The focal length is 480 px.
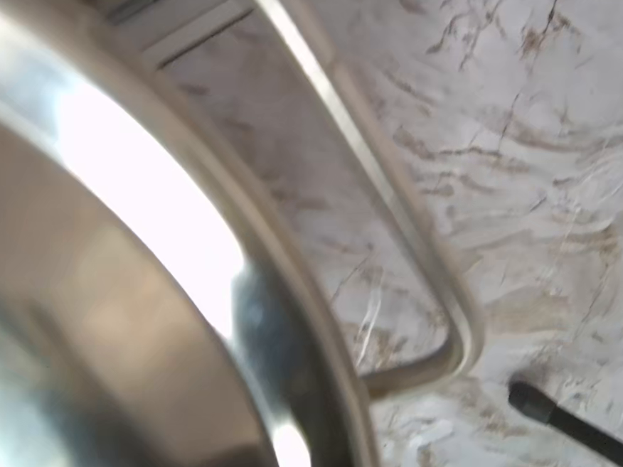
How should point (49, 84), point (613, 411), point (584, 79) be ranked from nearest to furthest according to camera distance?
point (49, 84)
point (584, 79)
point (613, 411)

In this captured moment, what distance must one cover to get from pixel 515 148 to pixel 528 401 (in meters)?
0.14

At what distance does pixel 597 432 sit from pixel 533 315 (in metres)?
0.07

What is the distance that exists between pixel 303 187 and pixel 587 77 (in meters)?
0.17

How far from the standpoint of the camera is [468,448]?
11.82 inches

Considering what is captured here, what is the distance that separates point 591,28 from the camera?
10.27 inches

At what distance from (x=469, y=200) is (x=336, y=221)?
78 mm

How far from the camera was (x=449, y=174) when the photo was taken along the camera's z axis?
267 millimetres

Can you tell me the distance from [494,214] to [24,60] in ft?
0.82

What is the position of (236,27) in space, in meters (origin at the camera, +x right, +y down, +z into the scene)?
(-0.036, -0.095, 0.242)

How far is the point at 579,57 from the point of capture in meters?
0.26

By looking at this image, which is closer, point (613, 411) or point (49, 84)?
point (49, 84)

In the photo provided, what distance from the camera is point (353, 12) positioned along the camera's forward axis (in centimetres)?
24.6

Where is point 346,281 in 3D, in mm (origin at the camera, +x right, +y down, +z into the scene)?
(21, 26, 271)

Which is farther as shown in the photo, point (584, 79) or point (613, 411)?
point (613, 411)

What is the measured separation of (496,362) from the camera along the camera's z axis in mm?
291

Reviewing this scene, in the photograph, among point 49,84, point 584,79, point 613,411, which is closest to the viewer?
point 49,84

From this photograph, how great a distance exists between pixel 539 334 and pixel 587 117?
0.412ft

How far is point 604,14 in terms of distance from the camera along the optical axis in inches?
10.24

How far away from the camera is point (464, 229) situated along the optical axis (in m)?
0.27

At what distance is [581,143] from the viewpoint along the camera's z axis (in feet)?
0.89

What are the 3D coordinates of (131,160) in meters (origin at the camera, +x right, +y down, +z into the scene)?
(-0.029, -0.011, 0.080)
